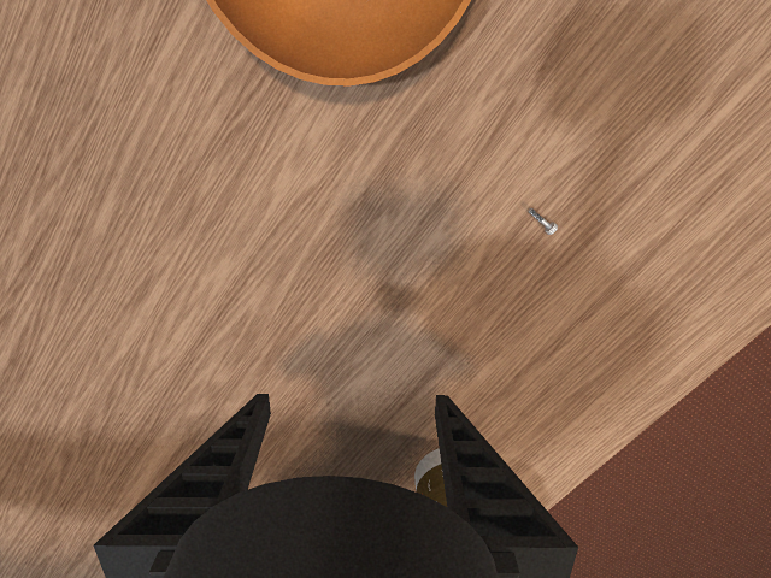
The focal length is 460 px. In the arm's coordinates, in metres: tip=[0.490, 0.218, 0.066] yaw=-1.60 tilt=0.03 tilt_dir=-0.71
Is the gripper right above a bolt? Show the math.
Bolt: at (549, 226)
Spot straight below the gripper: (360, 277)
Error right in the image ≈ 0.110 m
Error up in the image ≈ 0.032 m
Image right, in the arm's axes = (cos(yaw), sin(yaw)) = (cos(-1.60), sin(-1.60)) = (-0.029, -1.000)
Image up, in the arm's axes = (-sin(yaw), cos(yaw)) = (1.000, -0.029)
Move = error right · image right + error up · image up = 0.110 · (-0.029, -1.000) + 0.032 · (1.000, -0.029) = (0.029, -0.111) m
Goal = tip + move = (0.490, 0.218) + (0.029, -0.111) = (0.519, 0.107) m
Distance to move = √(0.029² + (-0.111)²) = 0.115 m
Lined up (within 0.02 m)? 0.115 ≥ 0.02, so no
